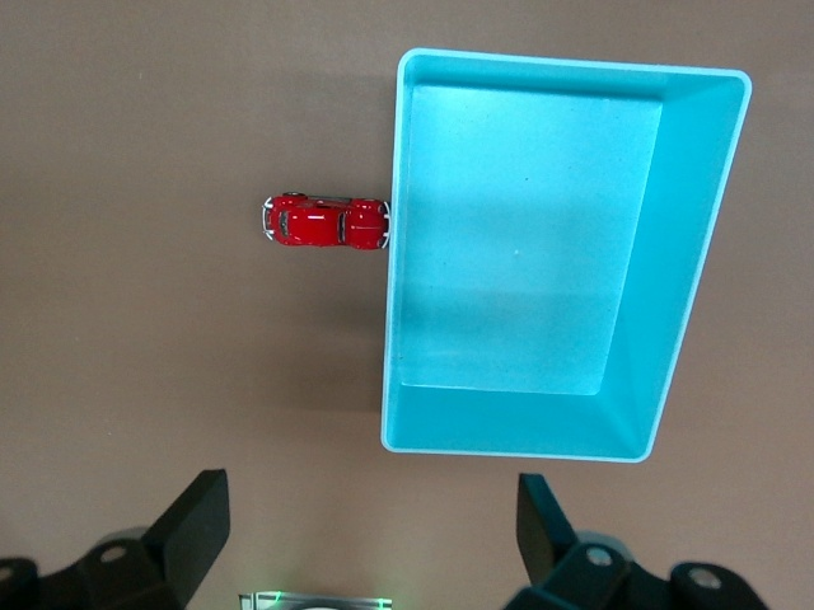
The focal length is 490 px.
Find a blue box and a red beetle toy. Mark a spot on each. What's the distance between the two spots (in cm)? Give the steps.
Blue box: at (693, 243), depth ≈ 38.0 cm
Red beetle toy: at (324, 223), depth ≈ 42.8 cm
Gap in the image plane ≈ 29.6 cm
Depth gap = 42.8 − 38.0 = 4.8 cm
Total distance = √(gap in the image plane² + depth gap²) = √(29.6² + 4.8²) = 30.0 cm
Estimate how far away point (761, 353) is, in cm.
51.3
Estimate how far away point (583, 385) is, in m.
0.523
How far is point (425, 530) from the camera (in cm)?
59.1
